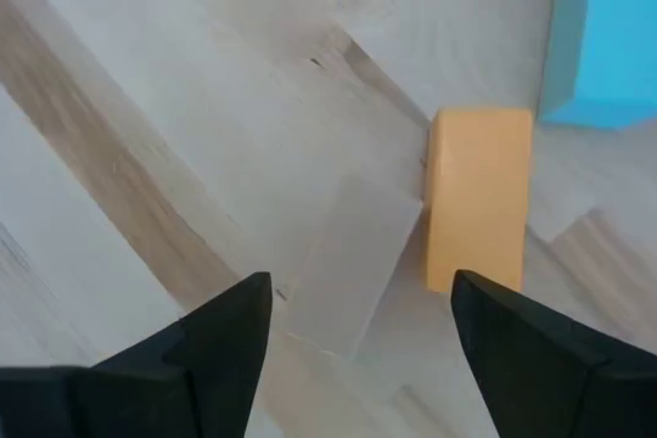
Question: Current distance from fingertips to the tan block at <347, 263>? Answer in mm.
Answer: Approximately 28 millimetres.

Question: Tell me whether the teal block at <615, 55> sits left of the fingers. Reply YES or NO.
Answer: NO

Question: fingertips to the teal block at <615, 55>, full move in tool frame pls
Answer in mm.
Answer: The gripper should go 77 millimetres right, 61 millimetres up and 33 millimetres forward.

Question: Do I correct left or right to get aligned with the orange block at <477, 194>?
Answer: Pretty sure it's right.

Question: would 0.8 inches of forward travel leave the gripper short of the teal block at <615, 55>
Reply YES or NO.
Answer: YES

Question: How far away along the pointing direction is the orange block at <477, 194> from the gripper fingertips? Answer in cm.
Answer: 2.5 centimetres forward.

